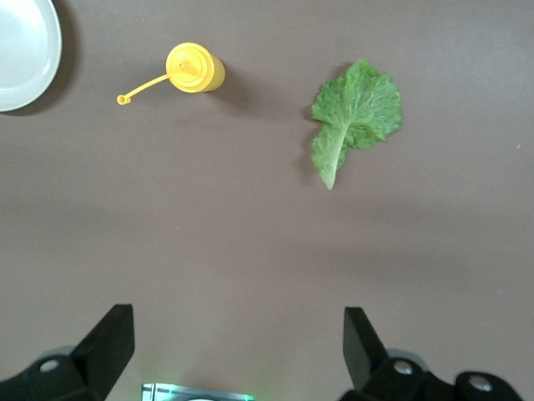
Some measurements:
Is the gripper going to be short of the lettuce leaf even after moving 0.26 m in the direction it points? (Y/N)
Answer: Y
What two moves in the plane perpendicular to the gripper's axis would put the TCP in line with the yellow squeeze bottle in metres? Leave out the unit. Positive means right and up.
Answer: -0.057, 0.151
do i go right to grab the lettuce leaf? (Y/N)
Answer: Y
What distance along the pointing axis separates the jaws from the yellow squeeze bottle in metres? Leave out the unit.
Answer: 0.199
in my own camera frame should I move up or down so I'm pointing straight at the lettuce leaf
Answer: up
